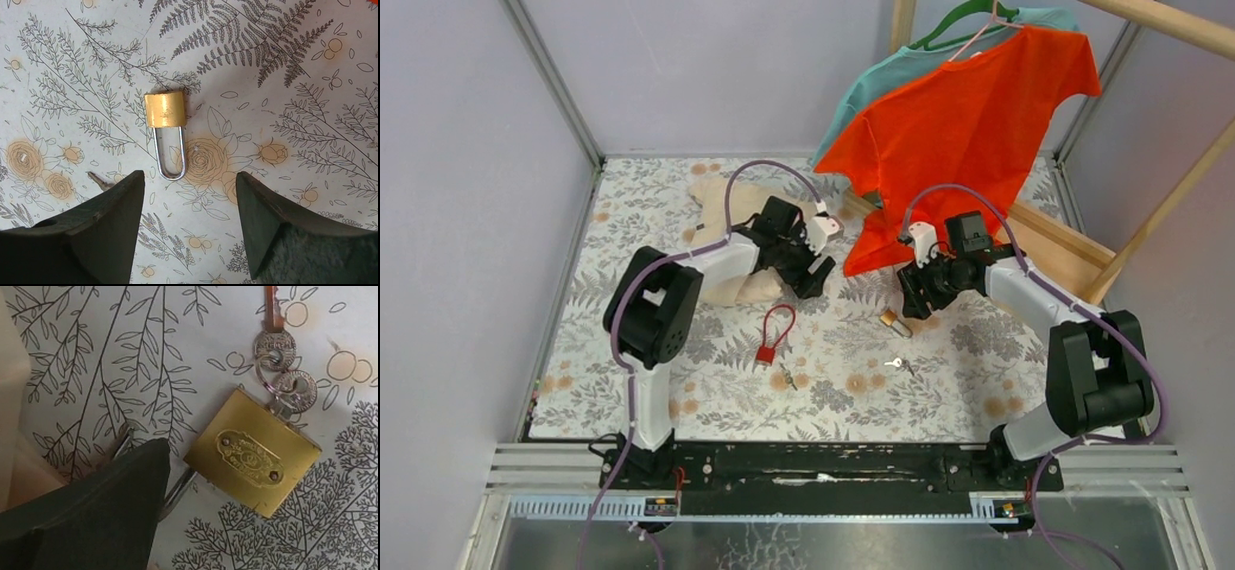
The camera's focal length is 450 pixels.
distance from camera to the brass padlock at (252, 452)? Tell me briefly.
15.1 cm.
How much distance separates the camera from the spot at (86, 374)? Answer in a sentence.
That's 16.5 cm.
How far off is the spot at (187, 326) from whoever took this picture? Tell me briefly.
Looks like 15.6 cm.
